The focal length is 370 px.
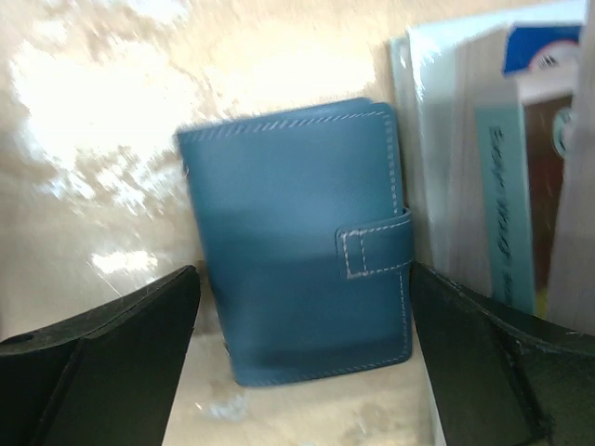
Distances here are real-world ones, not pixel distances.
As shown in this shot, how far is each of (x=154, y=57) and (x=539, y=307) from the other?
0.15 metres

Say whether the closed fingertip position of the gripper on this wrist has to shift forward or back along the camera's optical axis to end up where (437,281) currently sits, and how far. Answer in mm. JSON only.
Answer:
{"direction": "back", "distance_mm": 27}

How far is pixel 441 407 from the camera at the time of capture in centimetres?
11.6

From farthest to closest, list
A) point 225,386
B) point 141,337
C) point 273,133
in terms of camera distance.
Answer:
point 225,386 → point 273,133 → point 141,337

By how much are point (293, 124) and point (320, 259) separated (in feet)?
0.17

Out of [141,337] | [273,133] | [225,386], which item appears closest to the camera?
[141,337]

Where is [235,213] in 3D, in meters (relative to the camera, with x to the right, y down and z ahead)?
(-0.025, -0.005, 0.135)

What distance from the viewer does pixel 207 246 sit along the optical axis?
0.14 m

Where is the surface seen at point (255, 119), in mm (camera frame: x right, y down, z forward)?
(-17, -38, 129)

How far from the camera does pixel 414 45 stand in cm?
13.0

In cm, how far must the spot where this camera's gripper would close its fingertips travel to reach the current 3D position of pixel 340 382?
6.9

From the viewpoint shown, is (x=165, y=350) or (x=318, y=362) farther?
(x=318, y=362)

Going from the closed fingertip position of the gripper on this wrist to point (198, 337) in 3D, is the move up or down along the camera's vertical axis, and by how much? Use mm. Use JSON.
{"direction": "down", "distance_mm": 31}

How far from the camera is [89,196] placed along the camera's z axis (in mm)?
145

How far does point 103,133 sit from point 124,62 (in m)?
0.03

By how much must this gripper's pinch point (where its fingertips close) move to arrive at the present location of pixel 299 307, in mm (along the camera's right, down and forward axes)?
(-1, 13, -4)

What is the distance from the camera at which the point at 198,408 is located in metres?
0.17

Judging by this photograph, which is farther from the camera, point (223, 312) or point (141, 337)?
point (223, 312)

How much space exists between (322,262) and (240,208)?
0.04 metres

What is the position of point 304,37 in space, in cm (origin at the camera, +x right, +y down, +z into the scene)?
(0.0, -7.4, 14.4)

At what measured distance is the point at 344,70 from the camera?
149 mm

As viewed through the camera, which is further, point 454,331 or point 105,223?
point 105,223

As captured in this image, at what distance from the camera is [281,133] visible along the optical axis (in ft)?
0.43

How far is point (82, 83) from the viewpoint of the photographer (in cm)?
13.5

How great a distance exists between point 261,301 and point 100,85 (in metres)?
0.10

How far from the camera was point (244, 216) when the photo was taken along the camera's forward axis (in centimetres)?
13.5

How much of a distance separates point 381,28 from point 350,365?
13.8cm
